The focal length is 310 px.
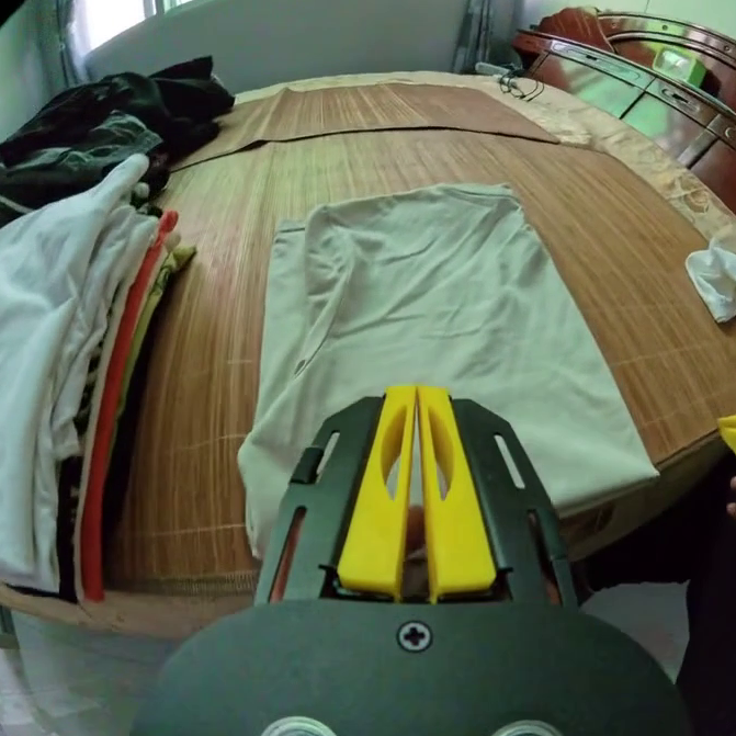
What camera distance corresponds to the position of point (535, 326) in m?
0.293

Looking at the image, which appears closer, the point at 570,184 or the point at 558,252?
the point at 558,252

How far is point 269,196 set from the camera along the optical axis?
0.482 metres

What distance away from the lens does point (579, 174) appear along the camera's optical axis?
0.540 meters

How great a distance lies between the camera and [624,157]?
63.4 centimetres

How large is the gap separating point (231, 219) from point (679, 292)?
0.747m

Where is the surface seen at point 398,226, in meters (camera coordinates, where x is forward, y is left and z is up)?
(0.381, -0.035, 0.185)

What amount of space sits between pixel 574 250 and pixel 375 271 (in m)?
0.305

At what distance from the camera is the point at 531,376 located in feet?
0.861

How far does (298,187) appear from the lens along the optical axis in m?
0.495

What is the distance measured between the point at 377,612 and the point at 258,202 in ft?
1.864

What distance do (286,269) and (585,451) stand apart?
0.369m

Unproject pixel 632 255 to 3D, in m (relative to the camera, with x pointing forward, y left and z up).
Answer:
(0.378, -0.435, 0.206)

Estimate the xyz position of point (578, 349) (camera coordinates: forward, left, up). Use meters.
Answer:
(0.274, -0.218, 0.024)

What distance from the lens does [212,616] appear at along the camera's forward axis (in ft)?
0.628

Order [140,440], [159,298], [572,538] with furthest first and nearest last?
1. [159,298]
2. [140,440]
3. [572,538]

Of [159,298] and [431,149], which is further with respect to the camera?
[431,149]

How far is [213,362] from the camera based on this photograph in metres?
0.306

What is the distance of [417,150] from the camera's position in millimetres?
563

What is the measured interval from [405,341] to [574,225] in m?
0.399

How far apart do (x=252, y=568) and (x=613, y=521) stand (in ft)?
1.093

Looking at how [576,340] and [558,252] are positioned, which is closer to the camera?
[576,340]

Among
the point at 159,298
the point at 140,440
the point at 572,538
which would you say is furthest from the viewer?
the point at 159,298
